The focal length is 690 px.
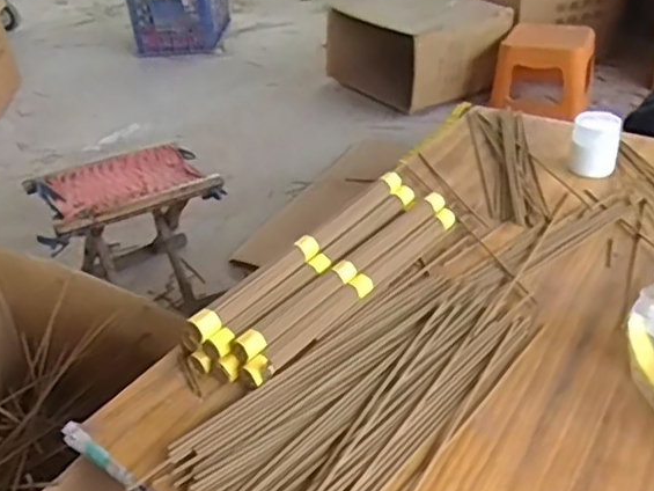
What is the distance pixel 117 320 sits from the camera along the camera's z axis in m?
0.782

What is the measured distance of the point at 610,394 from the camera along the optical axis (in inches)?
22.35

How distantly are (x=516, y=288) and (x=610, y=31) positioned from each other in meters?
1.955

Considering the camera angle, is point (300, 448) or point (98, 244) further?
point (98, 244)

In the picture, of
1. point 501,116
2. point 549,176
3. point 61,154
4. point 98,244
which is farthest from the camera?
point 61,154

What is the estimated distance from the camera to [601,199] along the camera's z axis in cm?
80.8

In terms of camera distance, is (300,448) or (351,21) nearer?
(300,448)

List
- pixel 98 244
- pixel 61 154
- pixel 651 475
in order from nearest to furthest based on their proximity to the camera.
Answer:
pixel 651 475, pixel 98 244, pixel 61 154

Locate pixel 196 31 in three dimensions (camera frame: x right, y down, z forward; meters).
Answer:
(-0.485, -0.792, 2.571)

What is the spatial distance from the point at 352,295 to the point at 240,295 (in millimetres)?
112

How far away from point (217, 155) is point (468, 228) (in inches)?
50.63

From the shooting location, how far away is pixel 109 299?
0.800m

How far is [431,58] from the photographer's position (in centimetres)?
197.5

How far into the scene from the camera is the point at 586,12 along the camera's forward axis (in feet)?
7.326

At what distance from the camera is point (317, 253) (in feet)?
2.263

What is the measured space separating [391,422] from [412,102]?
1.578 metres

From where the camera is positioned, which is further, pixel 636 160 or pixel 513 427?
pixel 636 160

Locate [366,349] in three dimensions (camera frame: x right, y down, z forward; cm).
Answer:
(3.5, 9.3, 61.6)

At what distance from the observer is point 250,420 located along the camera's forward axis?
0.556m

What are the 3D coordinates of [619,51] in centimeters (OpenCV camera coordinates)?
(98.8, -65.4, 234.0)

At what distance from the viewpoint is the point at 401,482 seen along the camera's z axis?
1.661 feet

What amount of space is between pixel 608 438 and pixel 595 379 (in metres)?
0.064

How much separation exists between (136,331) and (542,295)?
1.481 feet
